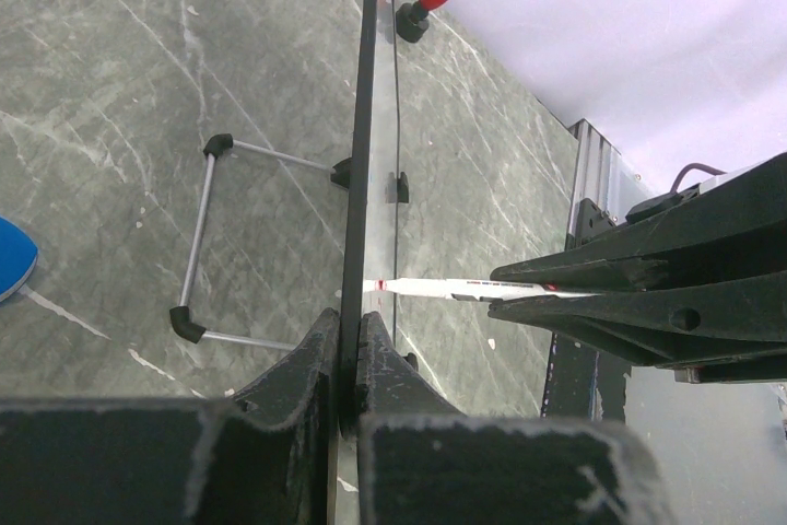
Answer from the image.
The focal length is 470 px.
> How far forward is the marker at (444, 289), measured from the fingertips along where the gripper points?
4.7 cm
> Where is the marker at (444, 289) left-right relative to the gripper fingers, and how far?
right: 3.8 cm
